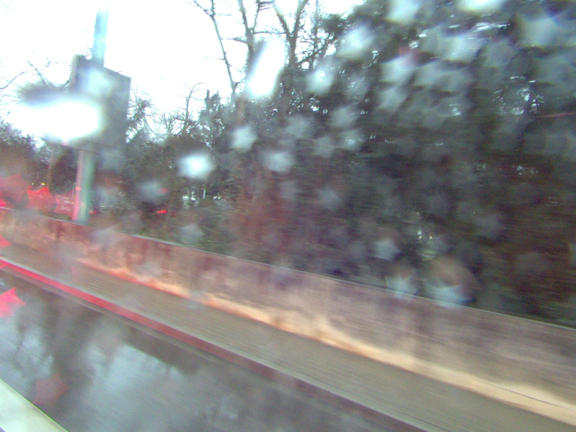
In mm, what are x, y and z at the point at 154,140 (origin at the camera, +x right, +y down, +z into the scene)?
(-5676, -3083, 15141)

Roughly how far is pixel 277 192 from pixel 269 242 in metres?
1.01

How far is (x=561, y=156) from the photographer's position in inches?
183

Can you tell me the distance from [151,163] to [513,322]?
13582mm

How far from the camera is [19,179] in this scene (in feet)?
49.9

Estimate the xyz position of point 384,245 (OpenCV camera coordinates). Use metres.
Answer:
(1.66, 0.49, 6.11)

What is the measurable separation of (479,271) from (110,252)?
650 cm

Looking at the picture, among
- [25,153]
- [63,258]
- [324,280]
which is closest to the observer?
[324,280]

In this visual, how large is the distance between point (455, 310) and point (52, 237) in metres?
8.21

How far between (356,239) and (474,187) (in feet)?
8.57

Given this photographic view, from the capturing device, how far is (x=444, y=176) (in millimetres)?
5998

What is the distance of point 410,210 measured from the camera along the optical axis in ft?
19.8

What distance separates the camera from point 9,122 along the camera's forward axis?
49.4 feet

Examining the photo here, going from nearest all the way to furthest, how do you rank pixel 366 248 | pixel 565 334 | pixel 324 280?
pixel 565 334 < pixel 366 248 < pixel 324 280

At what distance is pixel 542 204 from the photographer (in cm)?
489

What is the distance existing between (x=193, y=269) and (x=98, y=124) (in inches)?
185

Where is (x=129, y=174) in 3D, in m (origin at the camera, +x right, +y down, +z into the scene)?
(-6.62, -1.67, 14.84)

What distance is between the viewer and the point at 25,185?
15485mm

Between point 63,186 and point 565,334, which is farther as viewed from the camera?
point 63,186

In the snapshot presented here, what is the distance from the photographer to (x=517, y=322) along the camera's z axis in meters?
4.74

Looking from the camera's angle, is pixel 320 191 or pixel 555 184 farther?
pixel 320 191

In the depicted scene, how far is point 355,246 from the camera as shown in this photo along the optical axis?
600 cm

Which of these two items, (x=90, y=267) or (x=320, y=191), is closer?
(x=320, y=191)
